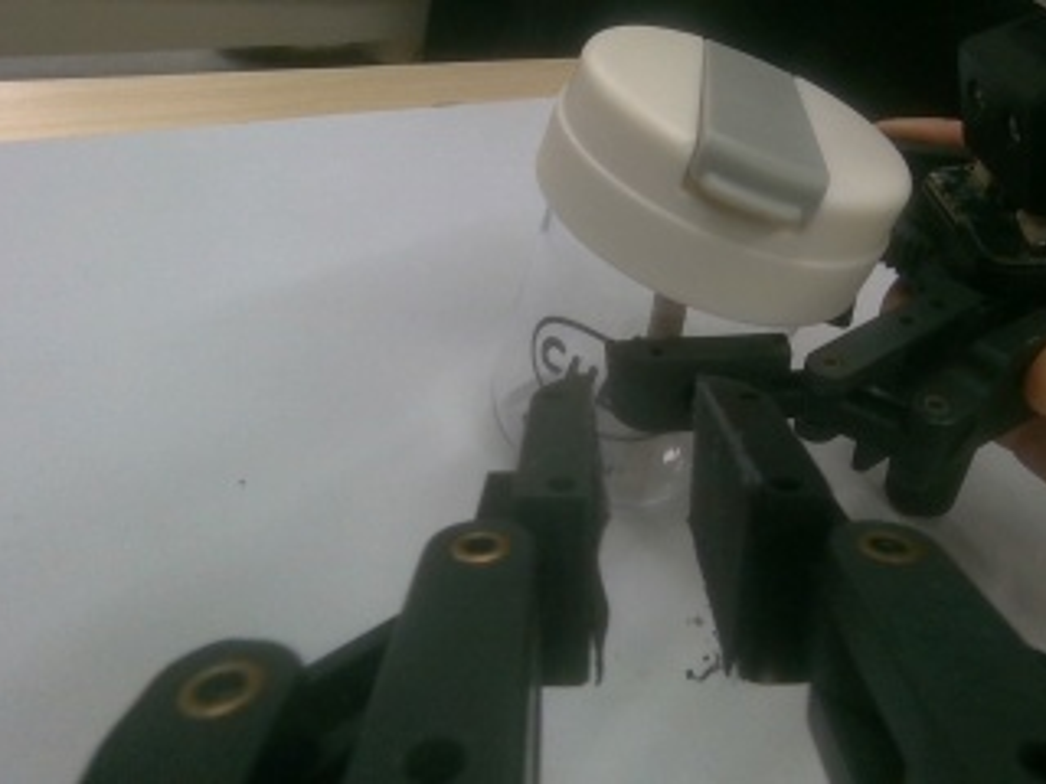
(1) From this photo, how wide is the lid? Tell me briefly.
Solution: Close to 7.4 cm.
(2) For this image, determine the depth of the lid. Tell me briefly.
Solution: About 12.8 cm.
